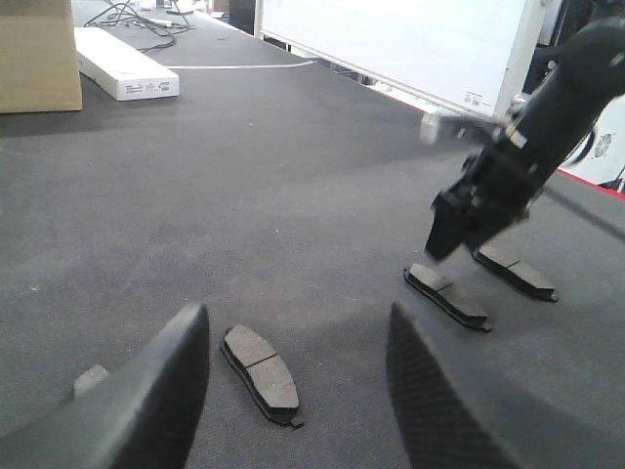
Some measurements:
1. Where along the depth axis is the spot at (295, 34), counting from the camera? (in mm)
1714 millimetres
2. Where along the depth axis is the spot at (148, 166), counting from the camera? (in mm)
761 millimetres
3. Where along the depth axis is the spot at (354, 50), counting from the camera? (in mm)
1458 millimetres
